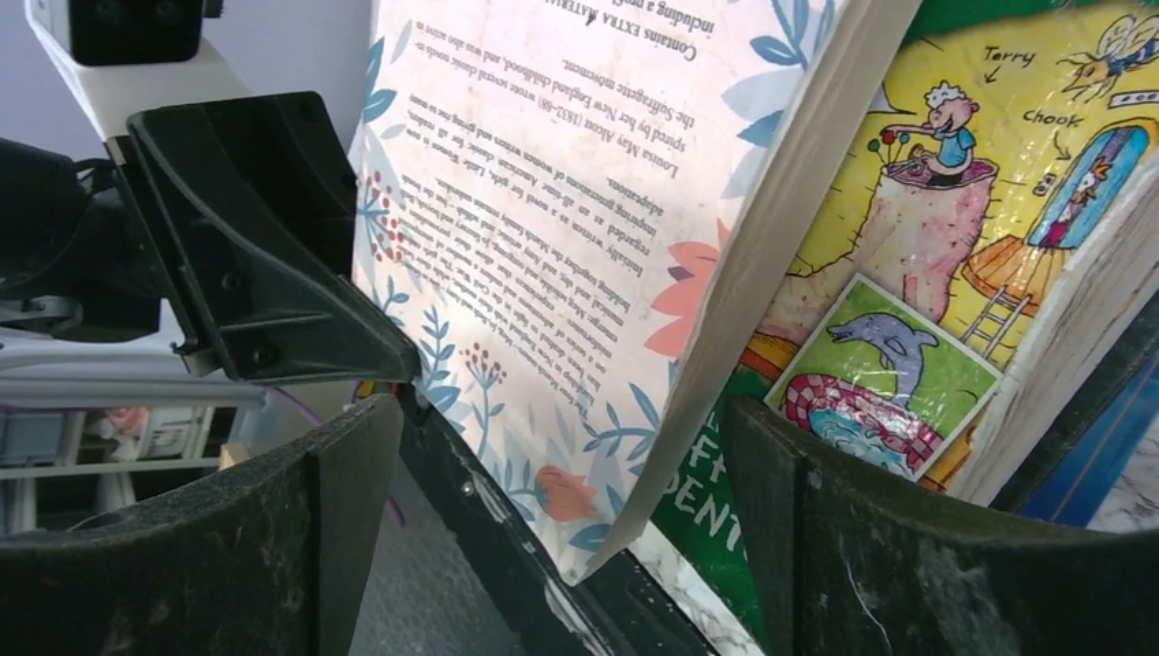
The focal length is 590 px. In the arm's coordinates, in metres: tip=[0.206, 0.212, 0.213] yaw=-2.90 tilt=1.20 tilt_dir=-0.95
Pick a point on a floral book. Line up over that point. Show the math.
Floral book: at (577, 153)
Where the gripper would land: (569, 405)
Offset right in the image ≈ 0.023 m
Offset up in the image ≈ 0.054 m
Image right, in the arm's axes = (cos(yaw), sin(yaw)) = (cos(-2.90), sin(-2.90)) = (-0.971, -0.239)
Image up, in the arm's axes = (-sin(yaw), cos(yaw)) = (0.239, -0.971)
Move = offset right × image right + offset up × image up = 0.023 × (-0.971, -0.239) + 0.054 × (0.239, -0.971) = (-0.009, -0.058) m
Target = tip + move = (0.206, 0.212) + (-0.009, -0.058) = (0.197, 0.154) m
Length of the move = √((-0.009)² + (-0.058)²) = 0.059 m
Lined up to begin with (within 0.02 m)? 0.059 ≥ 0.02, so no
